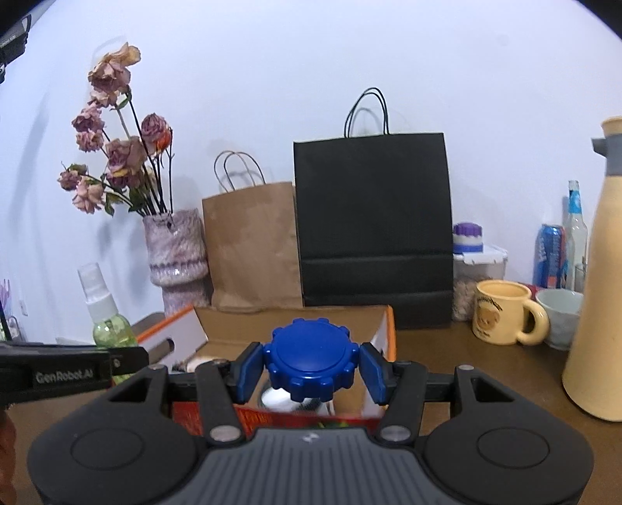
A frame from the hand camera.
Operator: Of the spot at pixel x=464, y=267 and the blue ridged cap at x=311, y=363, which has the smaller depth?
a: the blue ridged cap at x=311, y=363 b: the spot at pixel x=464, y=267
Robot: a: the blue ridged cap at x=311, y=363
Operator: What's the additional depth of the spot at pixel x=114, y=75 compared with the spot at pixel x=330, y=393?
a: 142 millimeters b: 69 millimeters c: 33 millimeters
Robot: a: 142 millimeters
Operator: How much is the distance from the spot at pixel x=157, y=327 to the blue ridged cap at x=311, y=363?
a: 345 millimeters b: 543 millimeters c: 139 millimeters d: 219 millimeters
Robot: a: 345 millimeters
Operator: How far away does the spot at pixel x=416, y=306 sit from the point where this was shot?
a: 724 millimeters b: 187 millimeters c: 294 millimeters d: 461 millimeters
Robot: d: 461 millimeters
